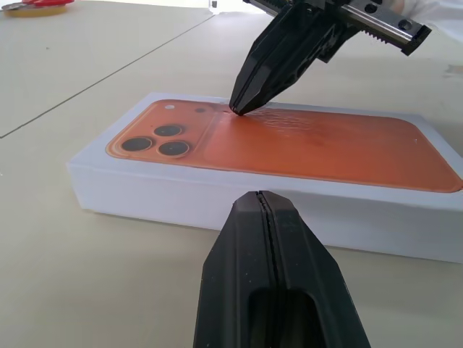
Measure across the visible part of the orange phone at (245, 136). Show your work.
Actual span ≈ 16.6 cm
Opposite edges: (127, 125), (442, 157)
Span in the image = √((442 − 127)² + (157 − 125)²) = 317 px
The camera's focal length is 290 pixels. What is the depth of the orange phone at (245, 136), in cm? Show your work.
Distance = focal length × actual span ÷ span in the image = 290 × 16.6 ÷ 317 = 15.2 cm
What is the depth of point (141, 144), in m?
0.146
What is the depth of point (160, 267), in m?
0.115
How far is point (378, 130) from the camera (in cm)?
16.2
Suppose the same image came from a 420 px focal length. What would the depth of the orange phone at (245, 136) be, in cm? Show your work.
Distance = focal length × actual span ÷ span in the image = 420 × 16.6 ÷ 317 = 22.0 cm
